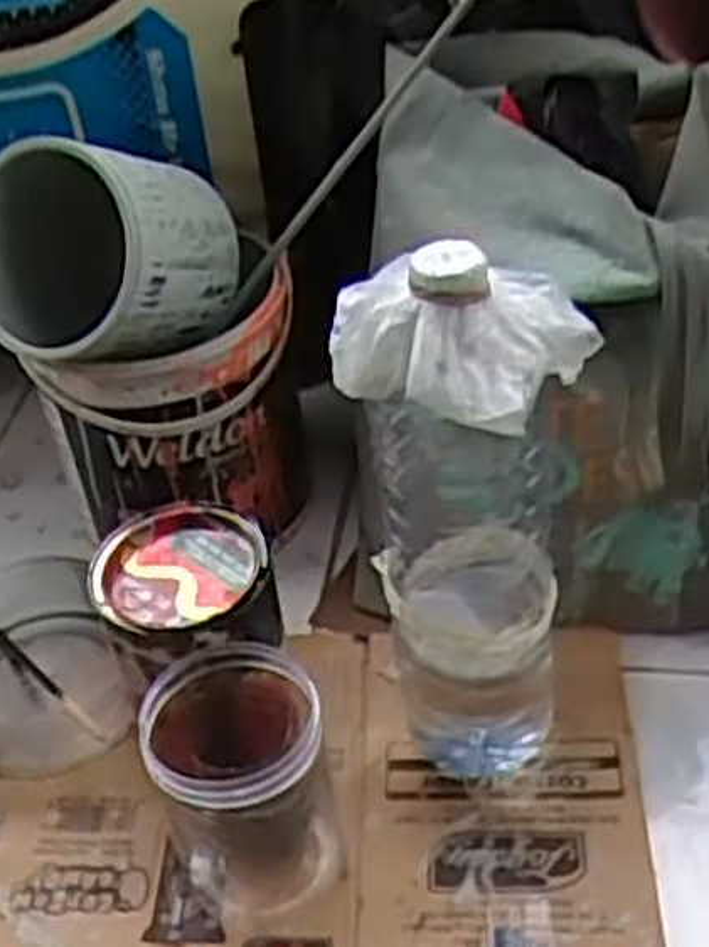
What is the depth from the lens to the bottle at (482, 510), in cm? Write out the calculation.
Edges: (486, 256), (422, 753)
Actual span parallel to the image plane ~ 25.4 cm
Span in the image = sqrt((486 - 422)**2 + (753 - 256)**2) = 501 px
Focal length ~ 1250 px
Distance from the camera = focal length * actual span / span in the image = 1250 * 25.4 / 501 = 63.4 cm
